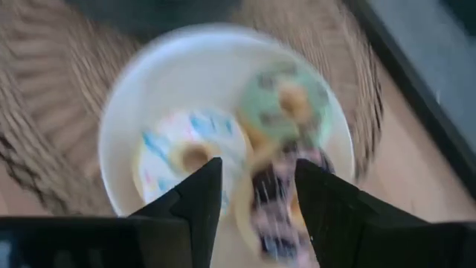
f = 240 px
the white plate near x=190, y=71 horizontal side vs hand = left
the white plate observed depth (centimetres) = 20.8
